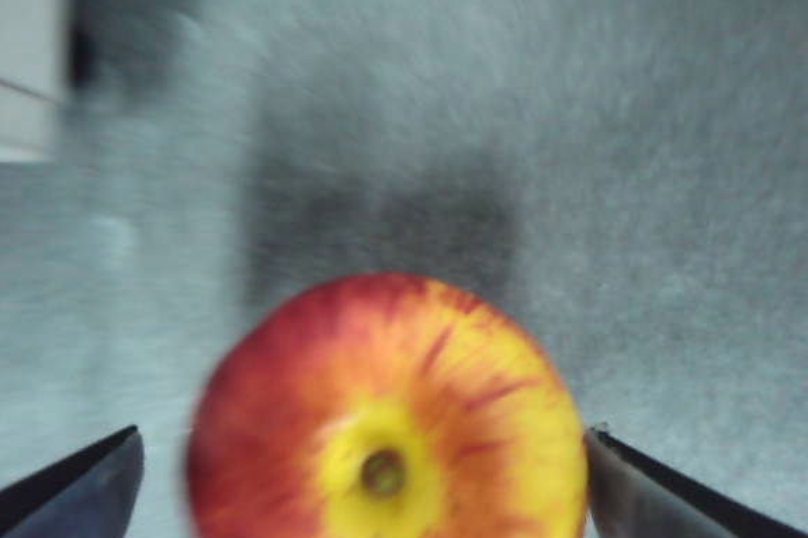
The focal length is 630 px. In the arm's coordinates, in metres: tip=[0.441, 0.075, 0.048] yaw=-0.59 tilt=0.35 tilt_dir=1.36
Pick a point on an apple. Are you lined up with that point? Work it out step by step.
Apple: at (387, 478)
Where the gripper would land: (369, 443)
Error right in the picture ~ 0.007 m
Error up in the picture ~ 0.001 m
Picture right, in the arm's axes = (cos(yaw), sin(yaw)) = (cos(-0.59), sin(-0.59)) = (0.831, -0.556)
Picture up, in the arm's axes = (-sin(yaw), cos(yaw)) = (0.556, 0.831)
Move = error right * picture right + error up * picture up = 0.007 * (0.831, -0.556) + 0.001 * (0.556, 0.831) = (0.006, -0.003) m
Target = tip + move = (0.441, 0.075) + (0.006, -0.003) = (0.447, 0.072) m
Length of the move = sqrt(0.006**2 + (-0.003)**2) = 0.007 m
Lined up (within 0.02 m)? 0.007 < 0.02, so yes
